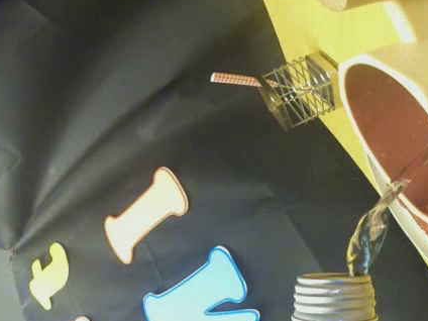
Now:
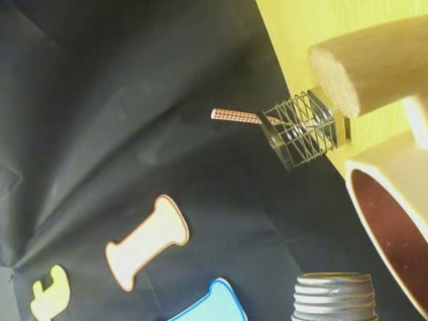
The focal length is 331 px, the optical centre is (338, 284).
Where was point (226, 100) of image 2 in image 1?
[225, 68]
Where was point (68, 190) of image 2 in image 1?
[66, 168]
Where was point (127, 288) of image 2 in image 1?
[126, 260]
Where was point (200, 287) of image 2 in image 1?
[199, 256]
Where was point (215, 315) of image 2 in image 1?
[214, 283]
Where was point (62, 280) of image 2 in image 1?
[60, 257]
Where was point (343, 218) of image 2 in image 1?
[340, 180]
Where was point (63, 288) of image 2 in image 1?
[61, 265]
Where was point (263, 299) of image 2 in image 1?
[262, 265]
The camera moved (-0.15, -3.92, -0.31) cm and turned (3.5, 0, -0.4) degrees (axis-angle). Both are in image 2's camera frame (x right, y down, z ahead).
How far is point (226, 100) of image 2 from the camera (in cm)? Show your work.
Same point in image 1: (225, 68)
Lens distortion: too large to triangulate
Estimated depth ≈ 67.3 cm
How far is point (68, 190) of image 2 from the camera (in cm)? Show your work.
Same point in image 1: (66, 168)
Lens distortion: too large to triangulate
Estimated depth ≈ 69.2 cm
